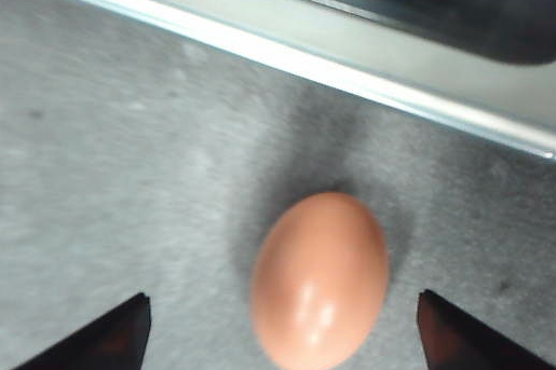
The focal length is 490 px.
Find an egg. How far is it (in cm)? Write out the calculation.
Pixel: (319, 282)
Opposite edges: (252, 283), (388, 283)
Apparent size = 388 - 252 = 136 px
Physical size ≈ 4.4 cm
Depth = focal length × physical size / apparent size = 490 × 4.4 / 136 = 15.9 cm
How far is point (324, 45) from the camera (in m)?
0.150
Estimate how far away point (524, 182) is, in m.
0.178
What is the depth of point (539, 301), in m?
0.173
